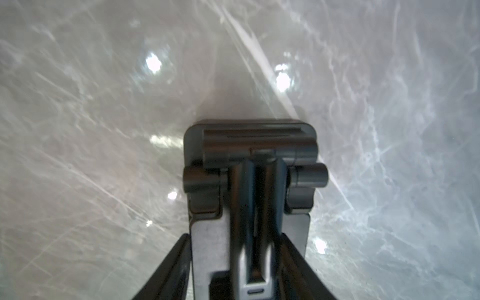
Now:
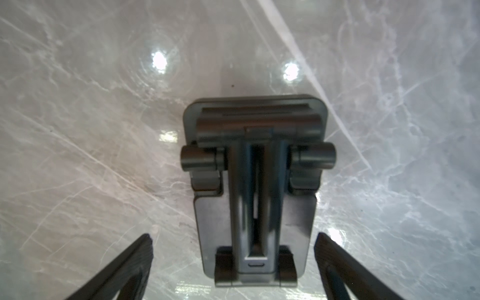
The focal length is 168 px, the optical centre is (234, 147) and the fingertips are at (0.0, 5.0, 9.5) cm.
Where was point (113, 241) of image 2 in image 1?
[117, 266]
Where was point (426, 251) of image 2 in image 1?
[398, 278]
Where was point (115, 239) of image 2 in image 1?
[119, 265]
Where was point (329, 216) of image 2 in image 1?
[318, 247]
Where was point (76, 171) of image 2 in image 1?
[89, 203]
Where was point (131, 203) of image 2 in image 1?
[139, 232]
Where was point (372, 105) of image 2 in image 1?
[355, 160]
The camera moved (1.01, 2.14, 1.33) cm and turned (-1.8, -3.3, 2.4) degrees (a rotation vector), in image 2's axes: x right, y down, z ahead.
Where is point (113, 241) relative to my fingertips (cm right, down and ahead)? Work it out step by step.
In image 1: (117, 266)
Lens distortion: small
With the camera's turn undone = (117, 266) rotated by (1.8, 3.3, -2.4) degrees = (138, 258)
Shift in x = 138 - 113 = 25 px
Pixels from centre = 138 - 234 = -96 px
Depth = (focal length × move right - pixels from centre × move ahead) / shift = (168 × 1.01 - (-96) × 1.33) / 25 = (169.68 - (-127.68)) / 25 = 297.36 / 25 = 11.9 cm
Right of the camera ≈ -8.5 cm
Down from the camera ≈ 6.2 cm
Offset = (right, down, depth) - fingertips = (-8.5, 6.2, 11.9) - (0.0, 5.0, 9.5) = (-8.5, 1.2, 2.4) cm
Would the fingertips close on that exact spot? no
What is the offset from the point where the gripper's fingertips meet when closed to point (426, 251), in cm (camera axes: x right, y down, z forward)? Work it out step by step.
In image 1: (398, 278)
Lens distortion: small, but non-square pixels can throw off triangulation
Depth by eye ≈ 12.3 cm
Right of the camera ≈ 14.1 cm
Down from the camera ≈ 7.2 cm
Offset = (right, down, depth) - fingertips = (14.1, 7.2, 12.3) - (0.0, 5.0, 9.5) = (14.1, 2.2, 2.8) cm
Would the fingertips close on that exact spot? no
